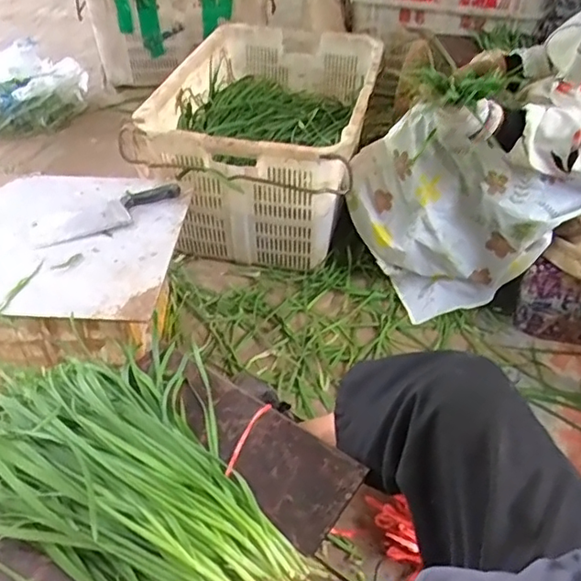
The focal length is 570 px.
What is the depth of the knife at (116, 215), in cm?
103.9
